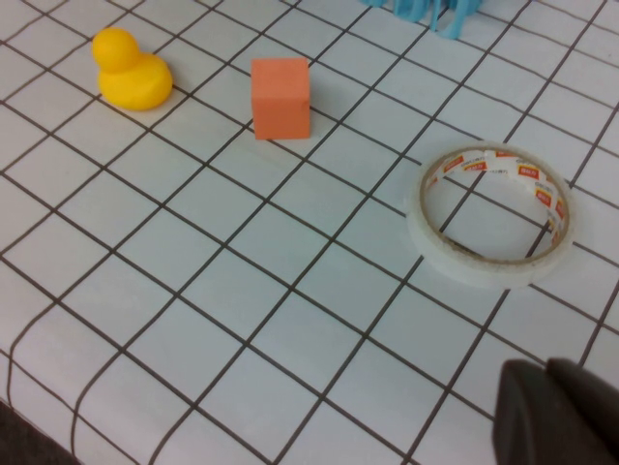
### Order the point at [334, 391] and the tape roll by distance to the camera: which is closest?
the point at [334, 391]

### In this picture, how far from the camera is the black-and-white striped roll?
No black-and-white striped roll in view, so I can't say.

